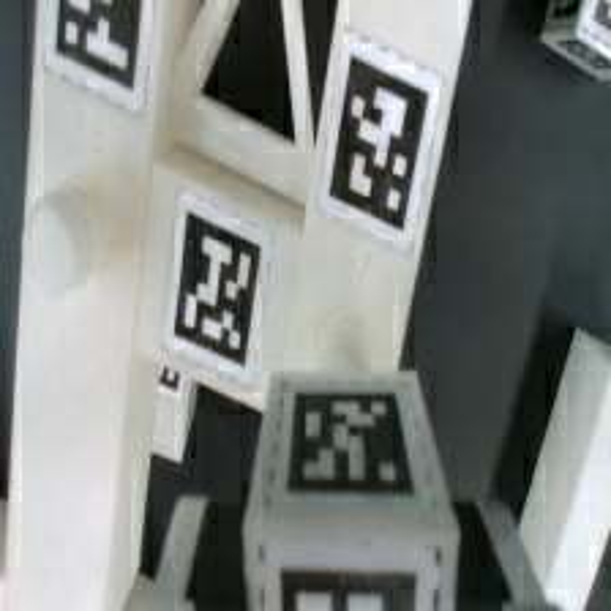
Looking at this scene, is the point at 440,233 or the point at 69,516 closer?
the point at 69,516

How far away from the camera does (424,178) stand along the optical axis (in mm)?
111

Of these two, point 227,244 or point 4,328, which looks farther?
point 4,328

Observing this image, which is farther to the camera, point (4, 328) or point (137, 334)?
point (4, 328)

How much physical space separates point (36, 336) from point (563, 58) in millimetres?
219

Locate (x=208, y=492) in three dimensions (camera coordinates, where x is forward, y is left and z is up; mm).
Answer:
(239, 56, -60)

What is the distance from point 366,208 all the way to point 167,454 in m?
0.14

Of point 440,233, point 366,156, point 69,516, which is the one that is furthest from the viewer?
point 440,233

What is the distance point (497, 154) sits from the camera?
0.675 feet

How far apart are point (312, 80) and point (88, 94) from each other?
109mm

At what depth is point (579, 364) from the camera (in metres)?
0.21

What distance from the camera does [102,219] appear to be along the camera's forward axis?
4.63 inches

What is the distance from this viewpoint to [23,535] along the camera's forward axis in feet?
0.44

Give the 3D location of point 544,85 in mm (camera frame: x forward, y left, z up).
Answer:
(200, -108, 56)

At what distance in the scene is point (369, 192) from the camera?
112mm

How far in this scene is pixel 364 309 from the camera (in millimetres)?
119

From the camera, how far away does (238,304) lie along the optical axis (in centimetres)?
12.2

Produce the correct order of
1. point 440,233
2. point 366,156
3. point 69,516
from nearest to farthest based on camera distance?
point 366,156 → point 69,516 → point 440,233

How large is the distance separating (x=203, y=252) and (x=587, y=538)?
194 mm

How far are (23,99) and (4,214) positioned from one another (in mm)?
35

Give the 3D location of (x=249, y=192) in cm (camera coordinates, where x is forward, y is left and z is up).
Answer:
(12.1, 1.7, 1.7)

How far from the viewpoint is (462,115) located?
0.20 meters
